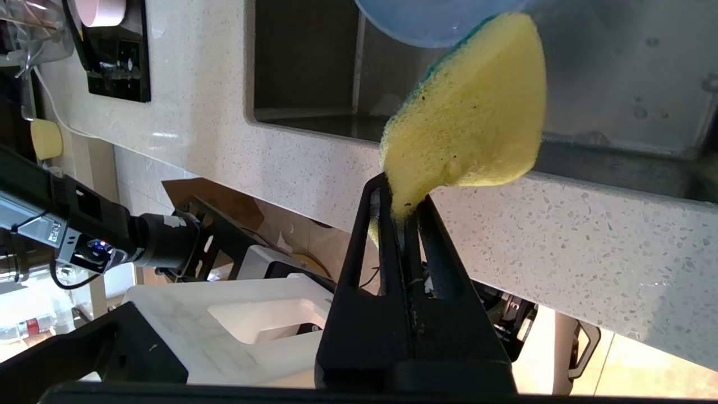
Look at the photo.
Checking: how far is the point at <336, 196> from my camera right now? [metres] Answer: 0.407
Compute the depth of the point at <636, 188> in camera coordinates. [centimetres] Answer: 25.3
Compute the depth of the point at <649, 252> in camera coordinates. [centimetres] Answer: 23.9
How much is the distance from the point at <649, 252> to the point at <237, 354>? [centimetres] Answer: 29.5
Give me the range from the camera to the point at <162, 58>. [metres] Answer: 0.605
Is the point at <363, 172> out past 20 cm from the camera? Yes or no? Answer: yes
